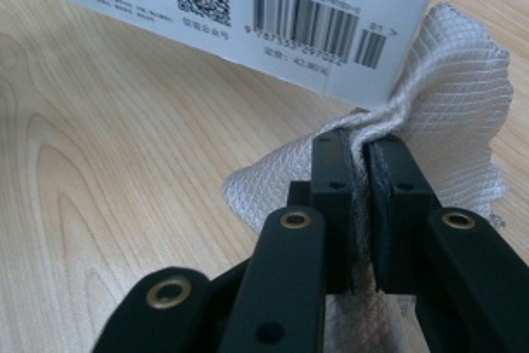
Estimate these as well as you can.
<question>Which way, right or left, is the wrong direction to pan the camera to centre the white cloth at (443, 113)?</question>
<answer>left</answer>
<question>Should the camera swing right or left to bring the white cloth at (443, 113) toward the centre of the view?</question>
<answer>right</answer>
